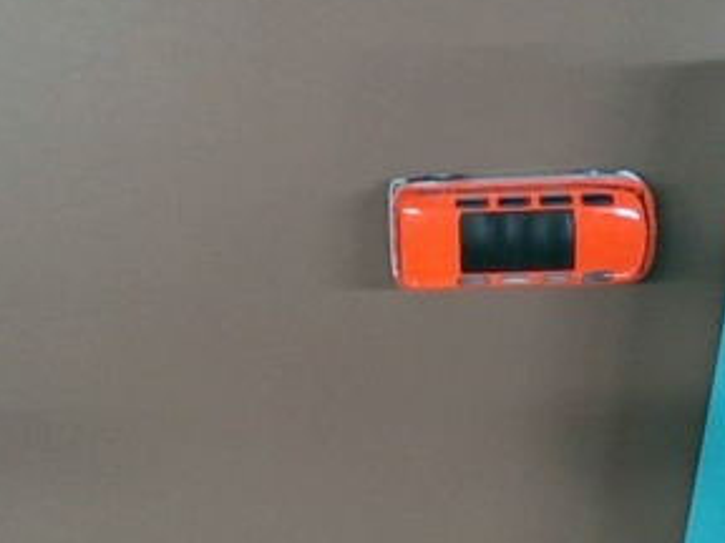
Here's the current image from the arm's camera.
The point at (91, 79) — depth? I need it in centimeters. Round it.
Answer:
48
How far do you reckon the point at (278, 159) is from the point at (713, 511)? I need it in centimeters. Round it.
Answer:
27
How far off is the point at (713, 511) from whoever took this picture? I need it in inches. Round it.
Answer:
18
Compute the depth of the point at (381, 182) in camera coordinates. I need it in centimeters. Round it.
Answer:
48
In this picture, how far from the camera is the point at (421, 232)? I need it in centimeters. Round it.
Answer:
43
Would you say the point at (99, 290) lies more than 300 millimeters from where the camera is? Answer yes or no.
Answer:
yes
